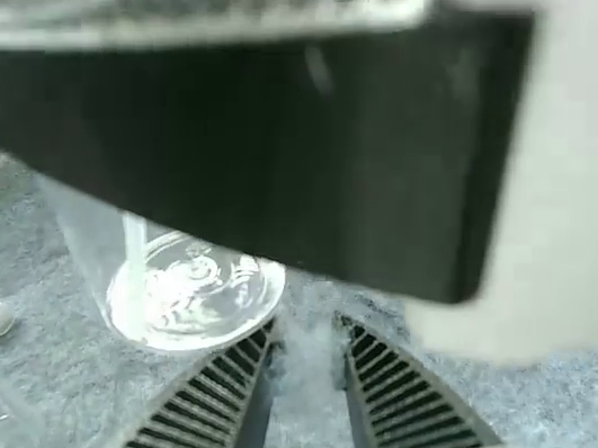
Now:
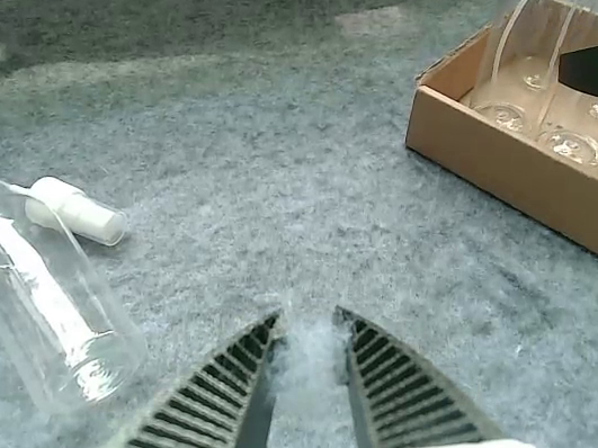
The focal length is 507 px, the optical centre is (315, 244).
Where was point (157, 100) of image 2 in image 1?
[34, 188]
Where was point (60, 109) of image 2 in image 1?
out of view
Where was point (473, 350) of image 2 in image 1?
hidden
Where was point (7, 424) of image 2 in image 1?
out of view
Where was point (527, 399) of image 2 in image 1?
hidden
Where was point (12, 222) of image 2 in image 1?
out of view
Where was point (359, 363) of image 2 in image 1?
on the gripper
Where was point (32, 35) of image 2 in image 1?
out of view
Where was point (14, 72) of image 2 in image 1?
out of view
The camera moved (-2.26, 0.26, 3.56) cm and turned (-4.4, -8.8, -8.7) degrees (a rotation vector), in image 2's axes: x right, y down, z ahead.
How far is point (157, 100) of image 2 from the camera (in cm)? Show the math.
In image 1: (34, 188)
Lens distortion: small
Without the rotation = (34, 188) rotated by (4.4, 8.8, 8.7) degrees = (139, 119)
Disparity in y = 119 - 100 = 19 px
Pixels from centre = 119 - 244 = -125 px
Depth = (focal length * move down - pixels from centre * move ahead) / disparity = (507 * 0.26 - (-125) * 3.56) / 19 = (131.82 - (-445)) / 19 = 576.82 / 19 = 30.4 cm
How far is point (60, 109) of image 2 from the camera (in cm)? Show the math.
In image 1: out of view, so can't triangulate
Depth: about 30.2 cm
